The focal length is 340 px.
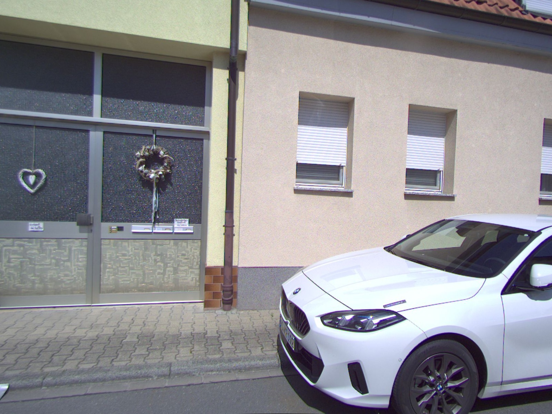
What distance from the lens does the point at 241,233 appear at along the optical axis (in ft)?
14.9

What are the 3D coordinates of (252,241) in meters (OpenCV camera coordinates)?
(-0.31, 0.45, 4.57)

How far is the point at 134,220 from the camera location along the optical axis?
4.61 meters

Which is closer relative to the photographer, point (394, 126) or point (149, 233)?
point (149, 233)

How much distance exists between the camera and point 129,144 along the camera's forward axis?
178 inches

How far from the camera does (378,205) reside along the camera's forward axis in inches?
196

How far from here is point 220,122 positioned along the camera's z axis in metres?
4.51

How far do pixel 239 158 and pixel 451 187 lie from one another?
332 centimetres

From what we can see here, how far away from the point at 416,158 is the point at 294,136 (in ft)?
6.71

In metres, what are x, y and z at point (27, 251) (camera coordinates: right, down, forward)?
(-3.10, 0.53, 4.31)

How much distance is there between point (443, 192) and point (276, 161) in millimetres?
2643

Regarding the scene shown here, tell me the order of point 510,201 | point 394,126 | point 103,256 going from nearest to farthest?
1. point 103,256
2. point 394,126
3. point 510,201

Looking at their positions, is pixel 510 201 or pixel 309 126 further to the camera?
pixel 510 201

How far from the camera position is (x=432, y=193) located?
514 centimetres

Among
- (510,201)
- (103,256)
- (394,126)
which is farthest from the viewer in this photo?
(510,201)

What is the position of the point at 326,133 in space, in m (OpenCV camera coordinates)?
(0.76, -1.06, 5.06)

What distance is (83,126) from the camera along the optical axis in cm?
442

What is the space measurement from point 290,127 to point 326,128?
2.39 feet

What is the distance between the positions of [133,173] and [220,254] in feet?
5.11

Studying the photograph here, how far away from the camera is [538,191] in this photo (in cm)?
600

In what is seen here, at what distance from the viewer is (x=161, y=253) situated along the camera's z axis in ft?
15.3

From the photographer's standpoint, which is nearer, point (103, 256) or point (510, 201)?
point (103, 256)

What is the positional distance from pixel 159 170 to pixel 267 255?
1813mm
